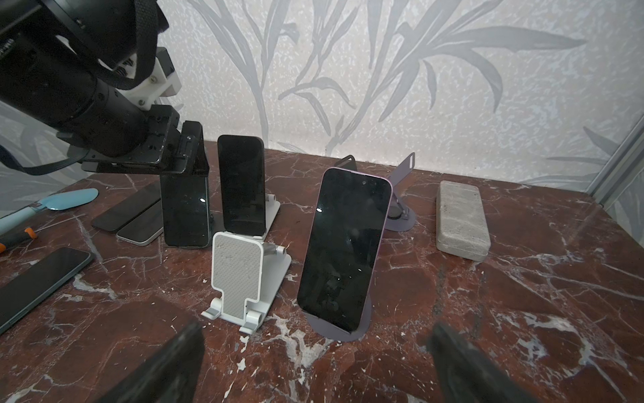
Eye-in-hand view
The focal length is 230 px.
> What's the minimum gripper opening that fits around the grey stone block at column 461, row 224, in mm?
Approx. 76 millimetres
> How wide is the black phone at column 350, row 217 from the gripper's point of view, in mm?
Approx. 68 millimetres
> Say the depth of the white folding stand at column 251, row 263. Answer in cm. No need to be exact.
Approx. 25 centimetres
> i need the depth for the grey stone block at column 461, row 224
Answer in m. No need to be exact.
Approx. 0.35 metres
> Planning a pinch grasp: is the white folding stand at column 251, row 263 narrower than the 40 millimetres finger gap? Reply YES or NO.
NO
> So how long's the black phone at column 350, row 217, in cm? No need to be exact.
Approx. 14 centimetres
